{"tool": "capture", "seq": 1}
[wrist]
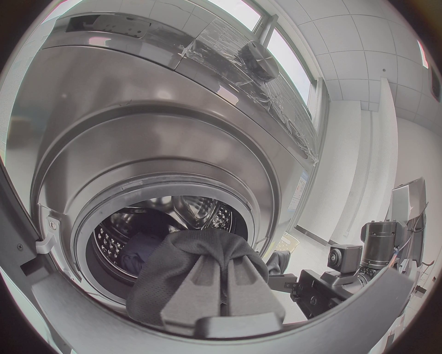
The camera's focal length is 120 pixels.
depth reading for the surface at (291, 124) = 0.17 meters
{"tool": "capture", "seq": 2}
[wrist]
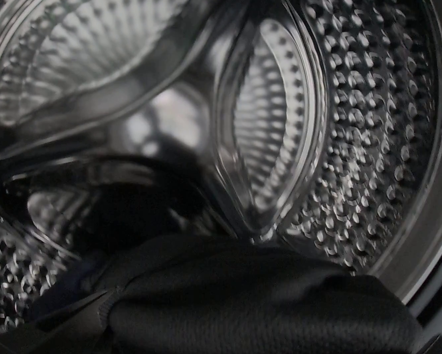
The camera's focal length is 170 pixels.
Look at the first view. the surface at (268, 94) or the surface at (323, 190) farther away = The surface at (323, 190)
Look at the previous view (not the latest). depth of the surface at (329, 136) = 1.61 meters
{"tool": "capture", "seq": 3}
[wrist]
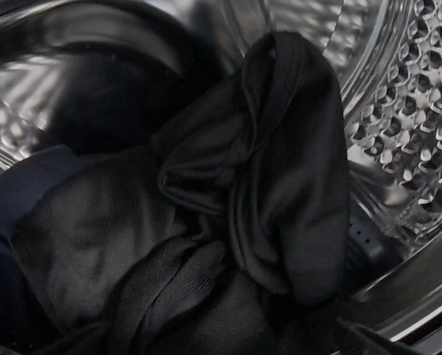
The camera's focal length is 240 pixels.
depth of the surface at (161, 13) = 0.17 meters
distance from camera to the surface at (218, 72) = 0.21 meters
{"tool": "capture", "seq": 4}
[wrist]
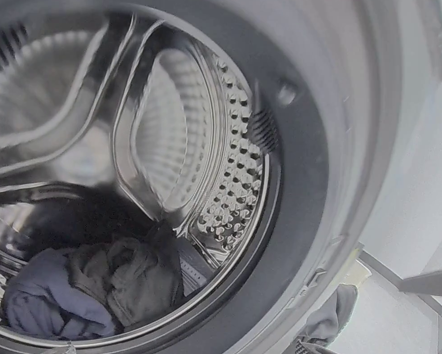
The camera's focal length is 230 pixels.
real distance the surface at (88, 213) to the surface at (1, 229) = 0.15 meters
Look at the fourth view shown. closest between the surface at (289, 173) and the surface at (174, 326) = The surface at (289, 173)
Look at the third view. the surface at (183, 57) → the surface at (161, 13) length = 0.04 meters
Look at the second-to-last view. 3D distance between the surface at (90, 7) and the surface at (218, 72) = 0.12 meters
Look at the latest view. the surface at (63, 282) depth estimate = 0.21 meters
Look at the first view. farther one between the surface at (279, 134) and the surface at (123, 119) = The surface at (279, 134)
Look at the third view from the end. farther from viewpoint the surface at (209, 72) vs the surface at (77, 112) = The surface at (209, 72)
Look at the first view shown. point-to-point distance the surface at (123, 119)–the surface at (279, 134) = 0.19 meters
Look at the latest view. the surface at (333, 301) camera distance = 0.45 meters
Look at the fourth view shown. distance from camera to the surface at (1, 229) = 0.27 meters
